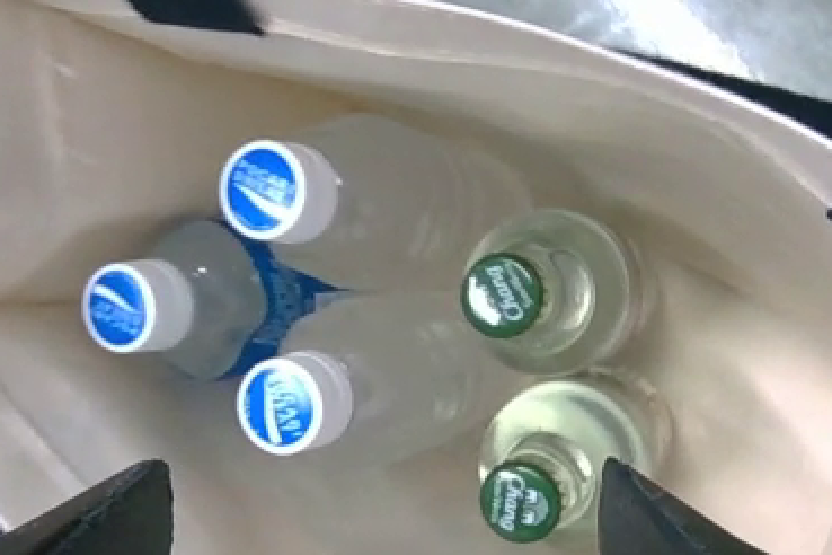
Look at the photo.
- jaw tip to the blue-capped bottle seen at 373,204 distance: 17 cm
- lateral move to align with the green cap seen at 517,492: 4 cm right
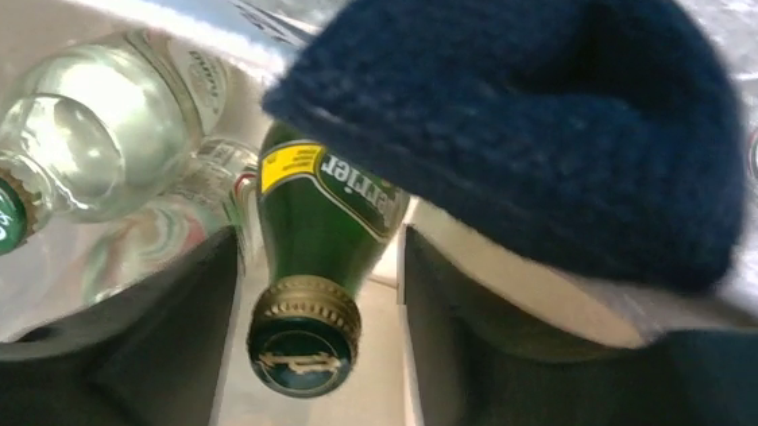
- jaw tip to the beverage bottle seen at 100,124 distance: 8 cm
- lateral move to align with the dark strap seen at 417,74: 2 cm right
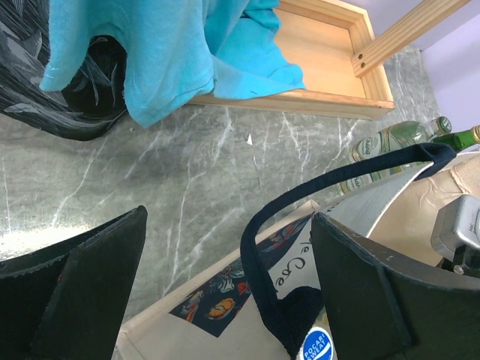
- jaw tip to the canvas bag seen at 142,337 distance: 24 cm
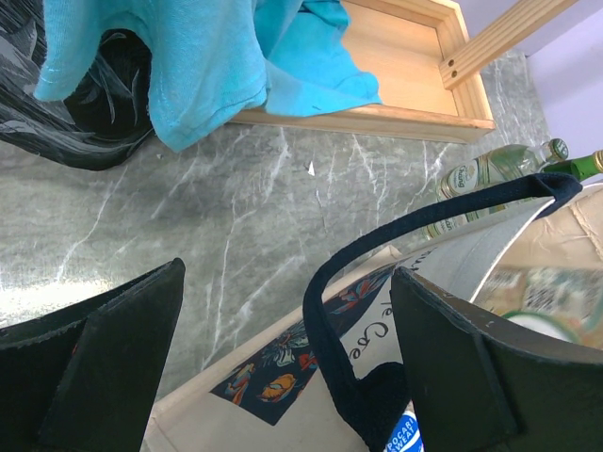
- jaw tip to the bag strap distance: 6 cm
